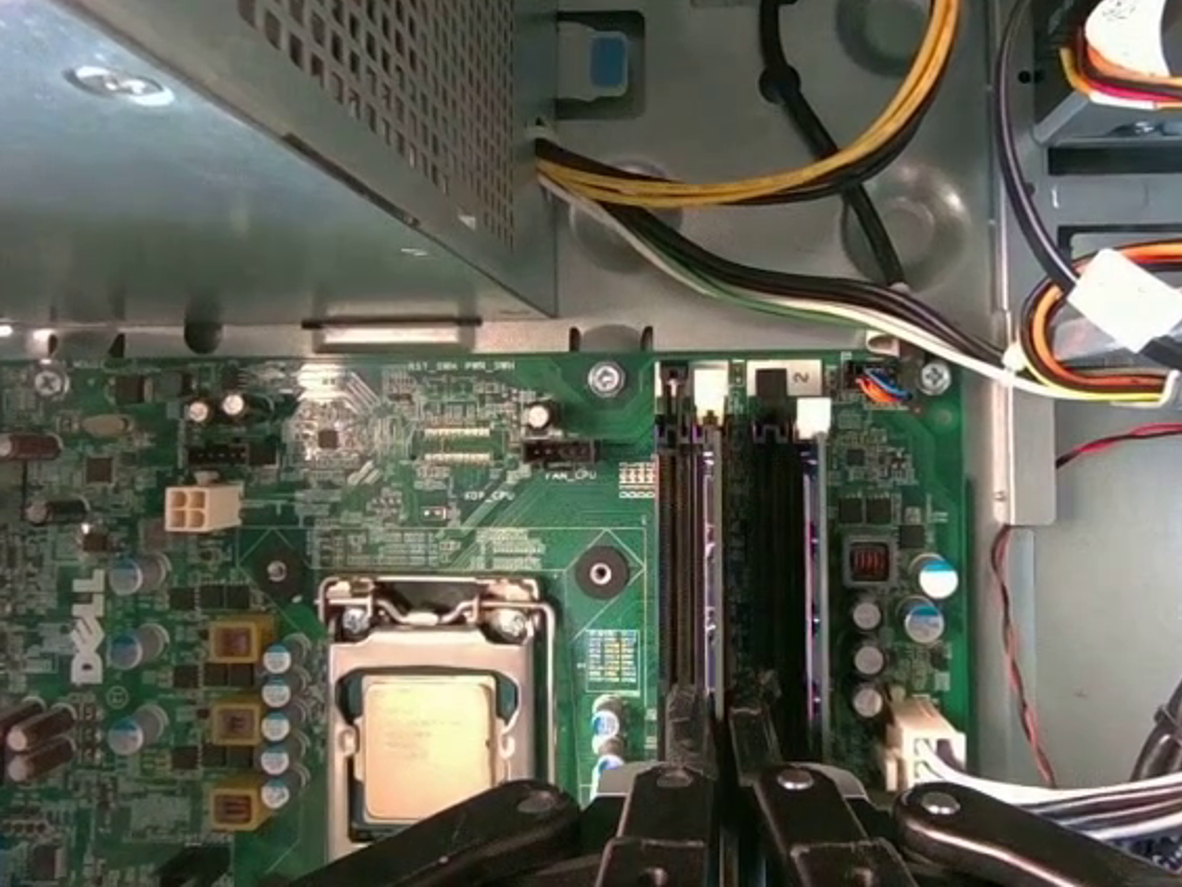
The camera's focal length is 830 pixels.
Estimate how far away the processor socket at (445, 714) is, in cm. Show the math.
Actual size: about 4.9 cm
Opposite edges: (328, 718), (552, 711)
Apparent size = sqrt((552 - 328)^2 + (718 - 711)^2) = 224 px
Depth = focal length * actual size / apparent size = 830 * 4.9 / 224 = 18.2 cm
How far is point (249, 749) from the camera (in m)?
0.185
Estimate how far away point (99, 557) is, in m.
0.192
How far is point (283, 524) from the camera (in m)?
0.190
